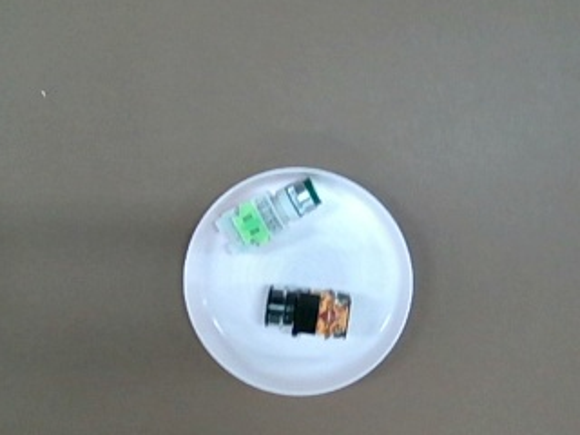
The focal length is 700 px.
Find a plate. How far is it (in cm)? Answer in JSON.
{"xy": [347, 247], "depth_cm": 57.6}
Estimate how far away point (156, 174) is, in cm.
57.3
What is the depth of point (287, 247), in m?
0.578
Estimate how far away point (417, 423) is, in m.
0.598
